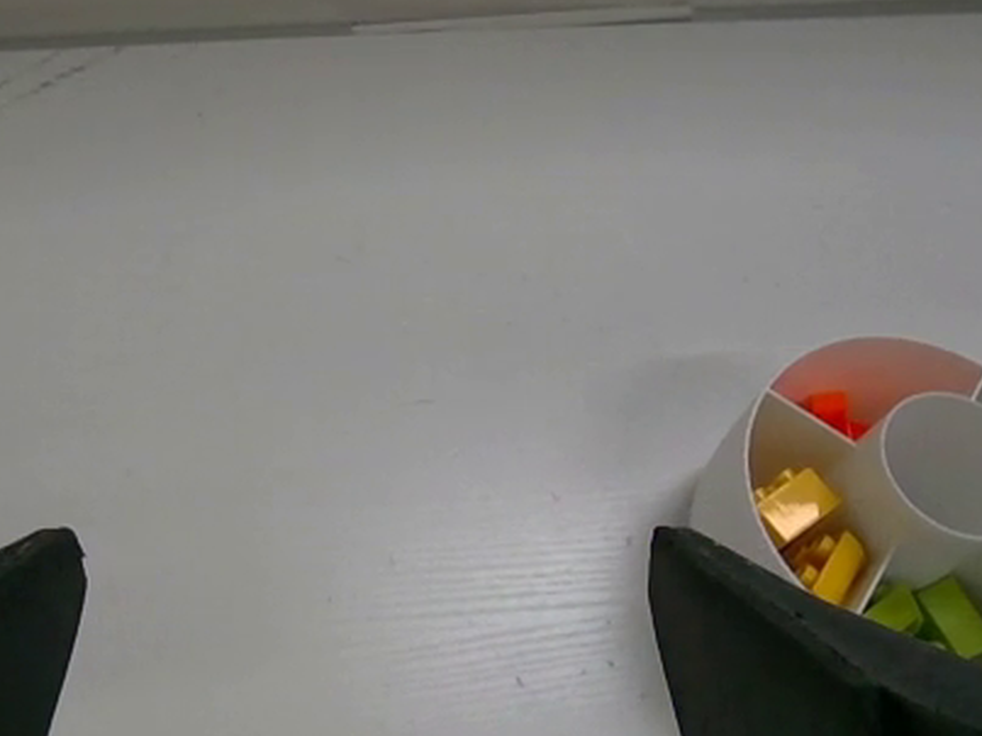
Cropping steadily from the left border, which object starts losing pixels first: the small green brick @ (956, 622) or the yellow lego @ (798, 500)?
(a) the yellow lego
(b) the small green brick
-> (a)
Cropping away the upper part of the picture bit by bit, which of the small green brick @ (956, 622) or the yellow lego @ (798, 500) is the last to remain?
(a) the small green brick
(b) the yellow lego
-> (a)
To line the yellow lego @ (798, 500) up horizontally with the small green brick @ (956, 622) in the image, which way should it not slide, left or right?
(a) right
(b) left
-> (b)
